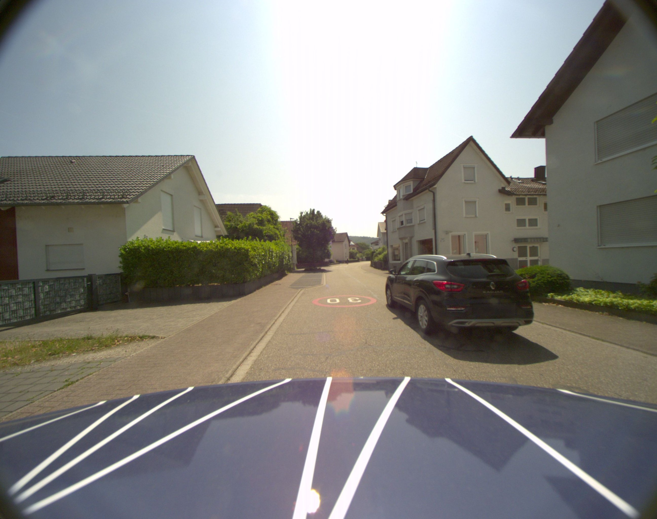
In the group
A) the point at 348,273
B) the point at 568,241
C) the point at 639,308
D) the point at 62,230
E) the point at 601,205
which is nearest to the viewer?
the point at 639,308

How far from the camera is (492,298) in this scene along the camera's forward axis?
10.4ft

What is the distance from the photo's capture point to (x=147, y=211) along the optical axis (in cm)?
1149

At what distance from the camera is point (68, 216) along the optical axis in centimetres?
986

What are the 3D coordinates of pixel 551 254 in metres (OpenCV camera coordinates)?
(8.58, -0.31, 8.93)

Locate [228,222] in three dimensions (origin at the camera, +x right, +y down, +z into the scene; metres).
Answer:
(-10.36, -4.00, 23.60)

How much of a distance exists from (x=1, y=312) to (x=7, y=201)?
6596mm

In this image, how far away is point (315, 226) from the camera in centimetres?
3001

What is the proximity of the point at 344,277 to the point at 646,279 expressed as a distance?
48.8ft

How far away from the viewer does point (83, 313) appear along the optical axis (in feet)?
26.7

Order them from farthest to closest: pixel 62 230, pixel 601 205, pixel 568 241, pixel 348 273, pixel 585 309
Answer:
1. pixel 348 273
2. pixel 62 230
3. pixel 568 241
4. pixel 601 205
5. pixel 585 309

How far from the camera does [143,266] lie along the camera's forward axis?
9787 millimetres

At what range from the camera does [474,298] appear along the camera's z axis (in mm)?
3264

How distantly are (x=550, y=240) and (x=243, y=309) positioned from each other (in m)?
11.9

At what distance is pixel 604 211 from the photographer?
737 centimetres

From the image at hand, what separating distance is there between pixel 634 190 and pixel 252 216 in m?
25.3

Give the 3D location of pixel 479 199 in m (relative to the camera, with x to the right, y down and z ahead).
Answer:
(11.06, -4.60, 17.05)

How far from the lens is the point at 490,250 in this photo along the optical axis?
56.4 feet

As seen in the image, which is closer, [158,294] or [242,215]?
[158,294]

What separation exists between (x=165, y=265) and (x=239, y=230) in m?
14.3

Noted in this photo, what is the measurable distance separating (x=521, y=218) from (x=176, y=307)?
22874 mm

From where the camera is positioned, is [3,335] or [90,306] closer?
[3,335]
